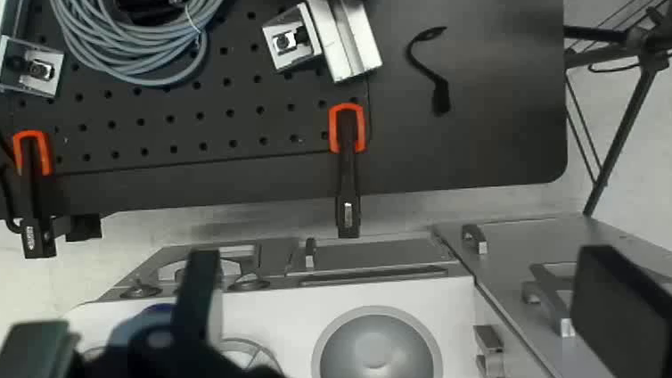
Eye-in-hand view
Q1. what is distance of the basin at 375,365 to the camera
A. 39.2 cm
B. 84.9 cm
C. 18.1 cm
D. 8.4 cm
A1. B. 84.9 cm

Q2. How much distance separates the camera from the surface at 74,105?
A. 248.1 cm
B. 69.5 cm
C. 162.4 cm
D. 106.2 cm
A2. B. 69.5 cm

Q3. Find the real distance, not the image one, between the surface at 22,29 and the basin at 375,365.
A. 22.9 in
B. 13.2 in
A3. A. 22.9 in

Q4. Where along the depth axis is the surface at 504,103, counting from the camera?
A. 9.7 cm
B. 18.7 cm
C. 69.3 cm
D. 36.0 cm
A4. C. 69.3 cm

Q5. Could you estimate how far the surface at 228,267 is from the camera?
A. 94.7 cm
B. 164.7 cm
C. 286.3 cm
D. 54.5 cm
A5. A. 94.7 cm

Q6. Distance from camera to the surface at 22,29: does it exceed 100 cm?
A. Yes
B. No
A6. B. No

